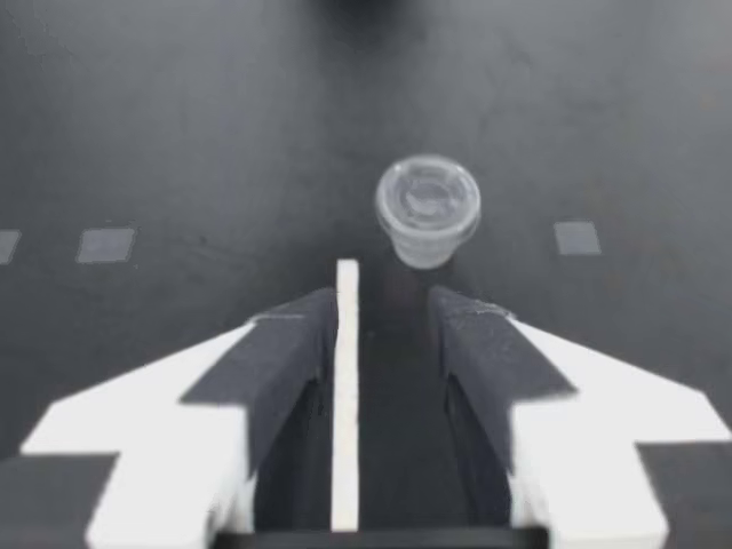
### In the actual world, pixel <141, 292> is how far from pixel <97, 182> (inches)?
2.8 inches

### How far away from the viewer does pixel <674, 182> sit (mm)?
353 millimeters

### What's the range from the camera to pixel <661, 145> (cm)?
36.7 centimeters

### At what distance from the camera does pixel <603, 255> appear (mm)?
328 millimeters

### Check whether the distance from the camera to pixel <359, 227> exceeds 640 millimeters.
no

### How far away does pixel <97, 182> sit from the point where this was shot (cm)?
35.2 centimeters

